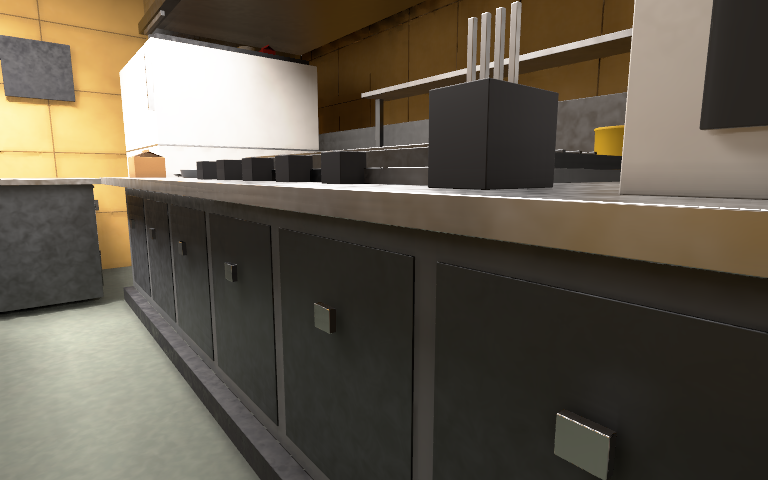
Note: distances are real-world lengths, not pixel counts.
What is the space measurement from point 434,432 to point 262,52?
3.917 metres

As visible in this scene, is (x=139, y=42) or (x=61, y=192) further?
(x=139, y=42)

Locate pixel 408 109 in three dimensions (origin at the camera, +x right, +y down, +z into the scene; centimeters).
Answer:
(23.4, -124.5, 413.6)

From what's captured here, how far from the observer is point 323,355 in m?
1.129

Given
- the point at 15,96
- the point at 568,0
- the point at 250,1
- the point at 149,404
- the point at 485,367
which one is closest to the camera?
the point at 485,367

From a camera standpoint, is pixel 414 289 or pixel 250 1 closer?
pixel 414 289

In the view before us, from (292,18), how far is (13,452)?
3.858 m

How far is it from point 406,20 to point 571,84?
188.7 centimetres

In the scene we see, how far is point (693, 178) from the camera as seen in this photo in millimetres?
467

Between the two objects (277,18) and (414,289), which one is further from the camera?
(277,18)

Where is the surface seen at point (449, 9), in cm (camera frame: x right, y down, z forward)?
(56.0, -197.1, 370.7)

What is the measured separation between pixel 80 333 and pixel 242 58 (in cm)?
231.5

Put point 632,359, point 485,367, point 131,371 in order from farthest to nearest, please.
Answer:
point 131,371, point 485,367, point 632,359

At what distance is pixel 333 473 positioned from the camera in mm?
1147

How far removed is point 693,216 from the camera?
343 millimetres

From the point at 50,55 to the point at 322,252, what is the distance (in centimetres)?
455.9

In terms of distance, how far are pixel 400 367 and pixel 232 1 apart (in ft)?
12.696

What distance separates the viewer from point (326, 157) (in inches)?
42.99

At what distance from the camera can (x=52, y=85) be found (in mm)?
4095

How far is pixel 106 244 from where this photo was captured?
4558mm

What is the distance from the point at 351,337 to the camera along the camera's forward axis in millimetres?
1016

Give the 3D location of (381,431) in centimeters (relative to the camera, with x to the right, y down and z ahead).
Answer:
(-0.6, 42.3, 95.7)

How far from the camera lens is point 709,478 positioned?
477 millimetres
